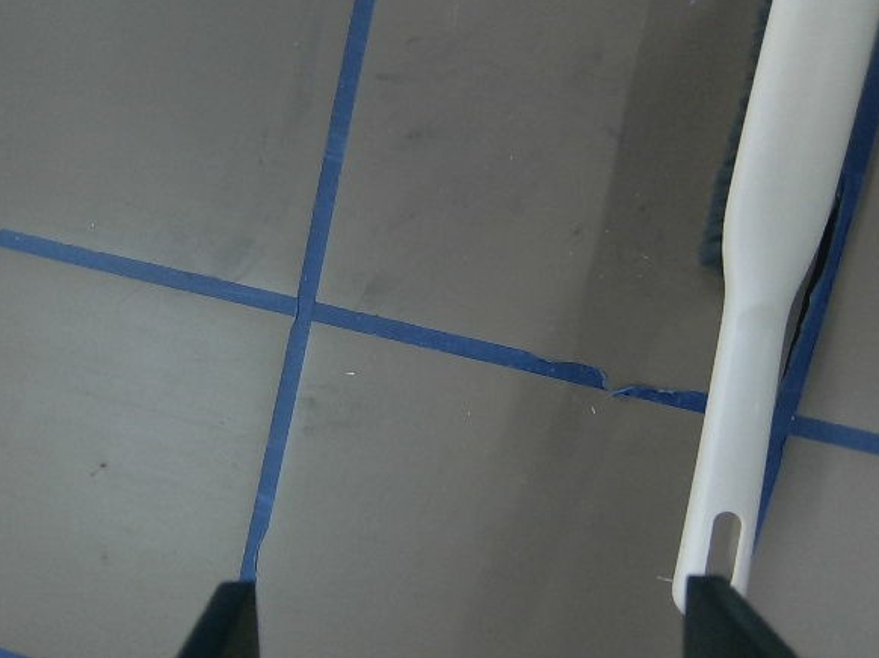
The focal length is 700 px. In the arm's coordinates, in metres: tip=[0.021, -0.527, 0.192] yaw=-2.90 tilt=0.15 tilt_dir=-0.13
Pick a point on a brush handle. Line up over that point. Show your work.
Brush handle: at (823, 20)
Spot straight below the gripper: (496, 442)
Offset right in the picture: about 0.129 m
Offset up in the picture: about 0.173 m
Picture right, in the arm's axes = (cos(yaw), sin(yaw)) = (cos(-2.90), sin(-2.90)) = (-0.971, -0.239)
Picture up, in the arm's axes = (-sin(yaw), cos(yaw)) = (0.239, -0.971)
Move = offset right * picture right + offset up * picture up = 0.129 * (-0.971, -0.239) + 0.173 * (0.239, -0.971) = (-0.084, -0.199) m
Target = tip + move = (0.021, -0.527) + (-0.084, -0.199) = (-0.063, -0.726) m
Length of the move = sqrt((-0.084)^2 + (-0.199)^2) = 0.216 m
Lined up before the move (within 0.02 m)? 0.216 >= 0.02, so no
